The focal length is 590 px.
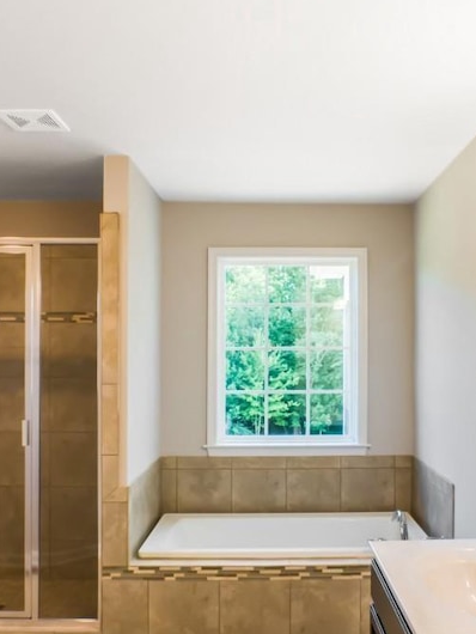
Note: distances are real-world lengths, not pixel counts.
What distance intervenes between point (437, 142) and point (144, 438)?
2.13m

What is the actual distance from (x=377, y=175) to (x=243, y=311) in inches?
48.5

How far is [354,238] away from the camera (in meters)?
3.78

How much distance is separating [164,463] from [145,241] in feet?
4.49

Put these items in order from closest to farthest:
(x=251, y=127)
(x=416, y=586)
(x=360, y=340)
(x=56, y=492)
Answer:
(x=416, y=586) → (x=251, y=127) → (x=56, y=492) → (x=360, y=340)

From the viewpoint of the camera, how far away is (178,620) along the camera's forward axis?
9.16 ft

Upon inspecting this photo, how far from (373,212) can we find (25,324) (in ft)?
7.13

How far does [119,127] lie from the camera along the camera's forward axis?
2.73 m

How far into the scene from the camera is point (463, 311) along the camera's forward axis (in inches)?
107

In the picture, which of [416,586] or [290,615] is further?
[290,615]

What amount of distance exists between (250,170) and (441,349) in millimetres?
1386

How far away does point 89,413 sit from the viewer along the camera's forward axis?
3.12 meters

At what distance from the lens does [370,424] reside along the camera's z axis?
366cm

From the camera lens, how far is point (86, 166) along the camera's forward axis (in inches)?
128

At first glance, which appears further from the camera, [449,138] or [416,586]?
[449,138]

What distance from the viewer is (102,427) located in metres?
2.94

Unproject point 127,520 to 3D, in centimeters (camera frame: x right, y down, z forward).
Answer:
(-55, 101, 288)

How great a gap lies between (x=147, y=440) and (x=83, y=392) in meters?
0.48

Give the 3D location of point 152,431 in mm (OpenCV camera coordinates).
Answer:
(-503, 684, 3500)

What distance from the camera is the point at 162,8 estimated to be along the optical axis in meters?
1.83

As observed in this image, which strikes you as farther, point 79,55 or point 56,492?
point 56,492

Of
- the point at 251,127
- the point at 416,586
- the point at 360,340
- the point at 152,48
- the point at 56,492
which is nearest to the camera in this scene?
the point at 416,586

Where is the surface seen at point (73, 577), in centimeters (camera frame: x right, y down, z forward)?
(-86, 136, 304)
